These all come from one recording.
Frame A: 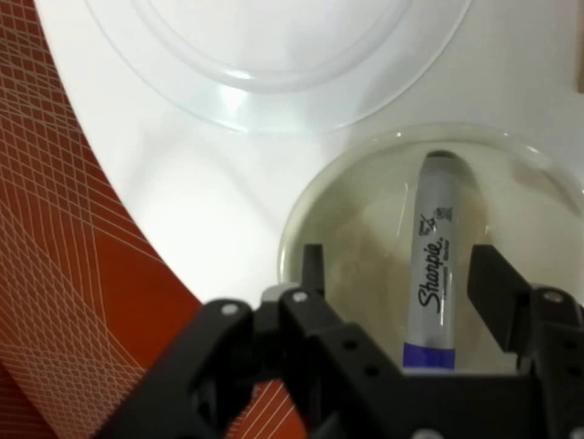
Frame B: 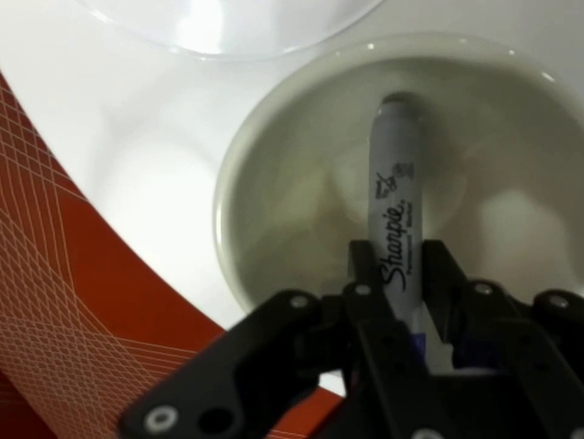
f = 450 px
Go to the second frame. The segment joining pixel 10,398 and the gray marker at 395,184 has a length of 0.76 m.
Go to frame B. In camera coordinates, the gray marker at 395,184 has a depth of 0.16 m.
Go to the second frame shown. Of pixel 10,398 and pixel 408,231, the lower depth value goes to pixel 408,231.
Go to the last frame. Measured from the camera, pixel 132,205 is 0.22 m away.
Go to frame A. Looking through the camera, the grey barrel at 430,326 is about 0.19 m away.
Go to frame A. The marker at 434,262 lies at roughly 0.19 m from the camera.
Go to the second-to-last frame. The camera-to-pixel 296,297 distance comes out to 0.12 m.
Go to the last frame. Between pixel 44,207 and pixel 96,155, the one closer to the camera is pixel 96,155.
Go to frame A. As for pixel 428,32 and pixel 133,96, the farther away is pixel 133,96.
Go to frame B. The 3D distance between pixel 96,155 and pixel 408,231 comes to 0.15 m.
